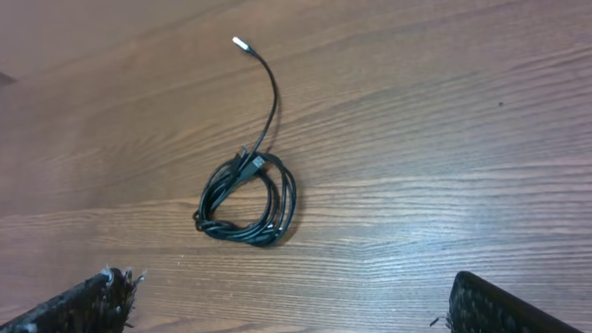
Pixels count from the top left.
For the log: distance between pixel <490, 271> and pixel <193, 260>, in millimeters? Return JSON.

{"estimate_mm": 357}

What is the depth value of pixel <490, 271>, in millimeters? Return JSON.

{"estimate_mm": 308}

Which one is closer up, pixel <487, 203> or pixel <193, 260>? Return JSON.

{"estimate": "pixel <487, 203>"}

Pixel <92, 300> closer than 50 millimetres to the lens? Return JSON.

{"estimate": false}

